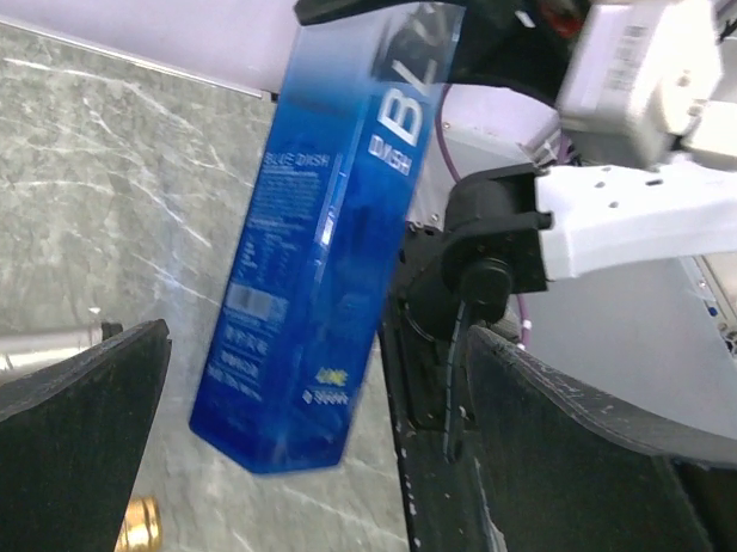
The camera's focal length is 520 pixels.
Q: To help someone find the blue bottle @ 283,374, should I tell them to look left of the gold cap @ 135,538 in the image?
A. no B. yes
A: A.
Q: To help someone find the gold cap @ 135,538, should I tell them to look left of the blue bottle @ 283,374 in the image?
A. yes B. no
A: A.
